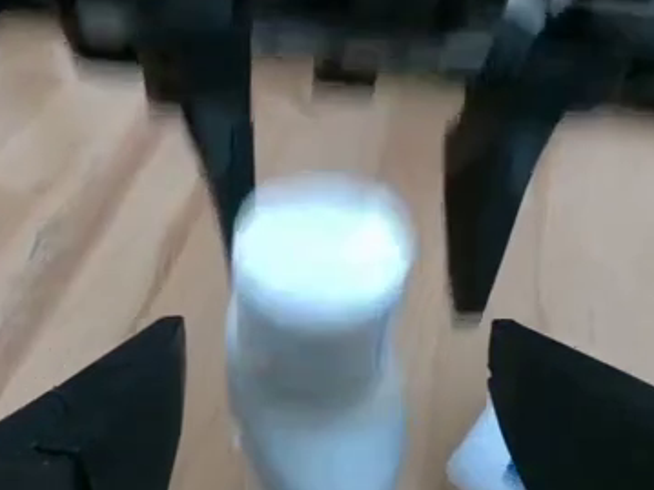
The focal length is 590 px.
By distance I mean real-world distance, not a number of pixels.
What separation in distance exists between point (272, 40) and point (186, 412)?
0.165m

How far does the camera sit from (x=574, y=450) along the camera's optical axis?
0.269ft

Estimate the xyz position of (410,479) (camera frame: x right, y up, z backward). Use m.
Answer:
(0.034, -0.097, -0.246)

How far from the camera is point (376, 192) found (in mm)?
360

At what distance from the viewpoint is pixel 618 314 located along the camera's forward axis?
0.311 metres

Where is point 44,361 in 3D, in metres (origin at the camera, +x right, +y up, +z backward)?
(-0.133, -0.055, -0.268)

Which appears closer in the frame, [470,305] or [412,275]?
[470,305]

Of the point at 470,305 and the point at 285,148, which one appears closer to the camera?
the point at 470,305

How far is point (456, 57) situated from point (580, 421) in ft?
0.431

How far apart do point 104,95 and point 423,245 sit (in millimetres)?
248

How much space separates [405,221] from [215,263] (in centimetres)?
11.2

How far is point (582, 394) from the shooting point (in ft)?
0.262

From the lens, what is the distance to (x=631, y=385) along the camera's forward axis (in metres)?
0.081

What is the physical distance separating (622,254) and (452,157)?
0.188m

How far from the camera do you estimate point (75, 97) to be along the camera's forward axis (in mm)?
405

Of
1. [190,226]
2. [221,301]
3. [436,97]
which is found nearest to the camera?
[221,301]

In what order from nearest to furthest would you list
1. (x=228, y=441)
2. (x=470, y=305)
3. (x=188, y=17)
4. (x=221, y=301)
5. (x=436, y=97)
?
(x=188, y=17) < (x=470, y=305) < (x=228, y=441) < (x=221, y=301) < (x=436, y=97)

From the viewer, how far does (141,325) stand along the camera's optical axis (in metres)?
0.285

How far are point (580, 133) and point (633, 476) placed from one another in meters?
0.380

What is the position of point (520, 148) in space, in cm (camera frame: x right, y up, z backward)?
(5.5, 2.8, -17.2)

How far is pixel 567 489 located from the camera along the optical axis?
8.4 centimetres

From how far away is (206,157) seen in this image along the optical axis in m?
0.157

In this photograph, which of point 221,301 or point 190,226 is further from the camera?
point 190,226
